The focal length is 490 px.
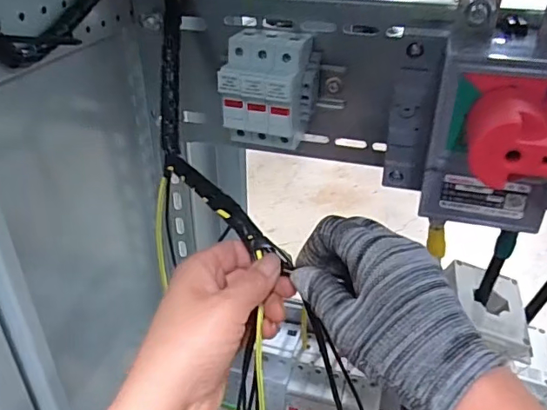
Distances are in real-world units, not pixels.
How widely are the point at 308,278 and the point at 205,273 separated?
0.065 metres

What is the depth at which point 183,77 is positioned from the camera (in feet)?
1.404

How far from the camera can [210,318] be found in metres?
0.282

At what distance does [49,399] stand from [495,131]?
0.335m

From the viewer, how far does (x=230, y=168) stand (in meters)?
0.647

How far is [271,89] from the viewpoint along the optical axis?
13.12 inches

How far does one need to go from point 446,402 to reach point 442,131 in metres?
0.149

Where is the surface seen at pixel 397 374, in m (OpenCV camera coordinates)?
(0.064, 0.088, 0.256)

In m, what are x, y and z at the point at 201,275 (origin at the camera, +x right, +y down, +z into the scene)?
(-0.045, 0.045, 0.311)

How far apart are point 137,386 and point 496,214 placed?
239 millimetres

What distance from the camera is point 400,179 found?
35.9cm

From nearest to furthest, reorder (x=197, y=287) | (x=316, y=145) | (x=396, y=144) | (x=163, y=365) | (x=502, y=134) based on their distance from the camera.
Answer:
(x=502, y=134) → (x=163, y=365) → (x=197, y=287) → (x=396, y=144) → (x=316, y=145)

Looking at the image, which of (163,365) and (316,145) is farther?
(316,145)

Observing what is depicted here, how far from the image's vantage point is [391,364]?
25.8 cm

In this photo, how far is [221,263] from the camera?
331 millimetres

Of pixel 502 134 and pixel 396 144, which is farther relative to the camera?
pixel 396 144

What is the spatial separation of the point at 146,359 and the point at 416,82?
0.236m

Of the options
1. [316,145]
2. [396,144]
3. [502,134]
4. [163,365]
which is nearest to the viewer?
[502,134]

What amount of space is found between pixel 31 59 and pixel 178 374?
0.658ft

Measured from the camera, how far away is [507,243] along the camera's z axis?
369mm

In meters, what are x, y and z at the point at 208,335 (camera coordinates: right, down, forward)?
(-0.037, 0.073, 0.277)

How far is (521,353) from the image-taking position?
37.8 cm

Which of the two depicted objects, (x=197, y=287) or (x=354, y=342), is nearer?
(x=354, y=342)
